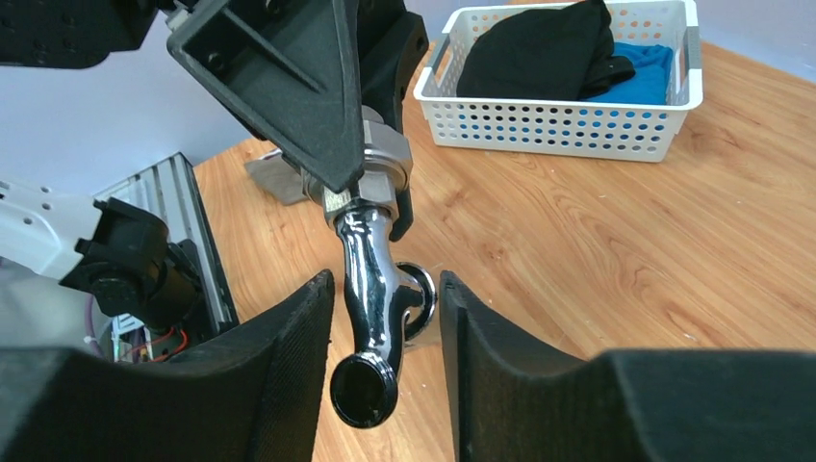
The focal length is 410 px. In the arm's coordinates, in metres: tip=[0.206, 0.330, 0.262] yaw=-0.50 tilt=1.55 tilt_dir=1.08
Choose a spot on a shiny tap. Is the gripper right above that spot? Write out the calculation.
Shiny tap: pixel (370, 280)
Where the gripper would land: (387, 282)
Error right in the image ≈ -0.001 m
Error up in the image ≈ -0.011 m
Image right, in the arm's axes = (cos(yaw), sin(yaw)) = (cos(-0.50), sin(-0.50)) = (0.878, -0.479)
Image up, in the arm's axes = (-sin(yaw), cos(yaw)) = (0.479, 0.878)
Move = error right * image right + error up * image up = -0.001 * (0.878, -0.479) + (-0.011) * (0.479, 0.878) = (-0.006, -0.009) m
Target = tip + move = (0.206, 0.330) + (-0.006, -0.009) = (0.200, 0.321) m
Distance to move = sqrt((-0.006)^2 + (-0.009)^2) = 0.011 m
Lined up (within 0.02 m)? 0.011 < 0.02, so yes
